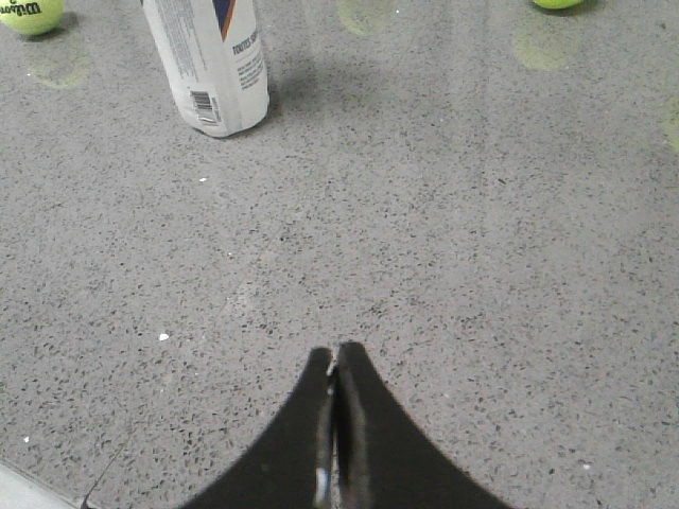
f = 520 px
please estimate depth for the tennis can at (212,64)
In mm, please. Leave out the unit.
363

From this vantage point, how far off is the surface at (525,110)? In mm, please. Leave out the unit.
401

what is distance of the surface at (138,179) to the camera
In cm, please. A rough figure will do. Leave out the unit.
39

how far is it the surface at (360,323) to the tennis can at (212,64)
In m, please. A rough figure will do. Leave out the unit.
0.21

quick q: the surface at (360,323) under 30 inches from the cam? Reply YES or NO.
YES

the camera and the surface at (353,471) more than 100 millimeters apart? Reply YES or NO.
NO

